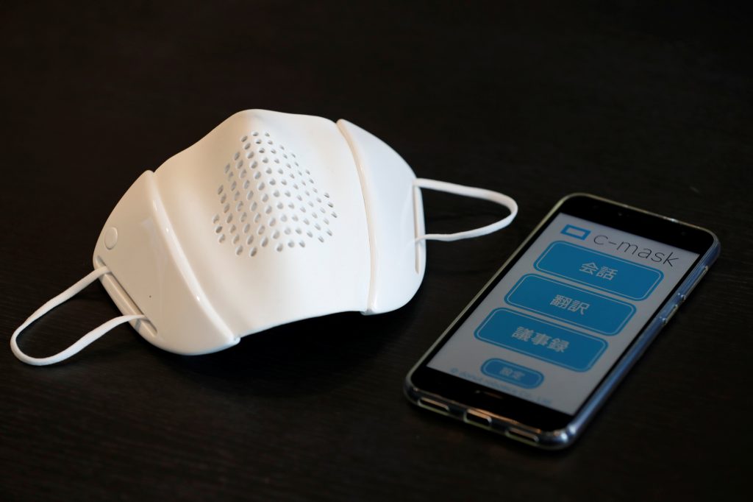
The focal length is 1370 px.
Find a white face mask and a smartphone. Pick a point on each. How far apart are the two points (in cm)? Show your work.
White face mask: pixel (262, 234), depth ~ 60.2 cm
Smartphone: pixel (562, 320), depth ~ 61.7 cm
Difference in the image plane ~ 13.9 cm
Depth difference = 61.7 - 60.2 = 1.5 cm
Total distance = sqrt(difference in the image plane**2 + depth difference**2) = sqrt(13.9**2 + 1.5**2) = 14.0 cm
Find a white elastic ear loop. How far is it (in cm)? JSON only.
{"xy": [83, 339], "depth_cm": 61.6}
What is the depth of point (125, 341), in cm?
63.1
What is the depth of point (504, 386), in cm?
58.7
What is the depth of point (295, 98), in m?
0.80
